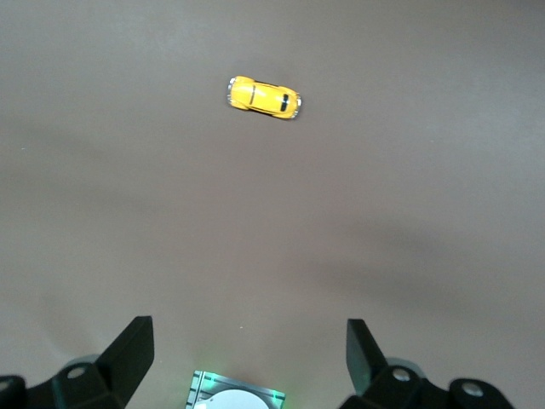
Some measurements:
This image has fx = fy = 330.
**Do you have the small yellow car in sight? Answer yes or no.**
Yes

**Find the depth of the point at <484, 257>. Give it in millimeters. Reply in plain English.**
Maybe 571 mm.

